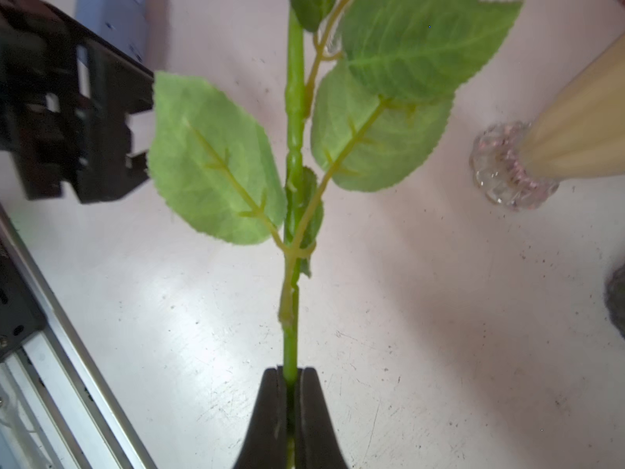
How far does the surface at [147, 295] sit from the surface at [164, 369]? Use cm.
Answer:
6.9
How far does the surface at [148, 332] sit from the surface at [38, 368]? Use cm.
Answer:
10.6
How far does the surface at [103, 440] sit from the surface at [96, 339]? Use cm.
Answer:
8.5
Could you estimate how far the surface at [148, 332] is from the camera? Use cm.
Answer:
24.7
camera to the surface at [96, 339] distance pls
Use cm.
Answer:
24.2
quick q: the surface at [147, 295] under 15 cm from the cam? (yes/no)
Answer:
No.
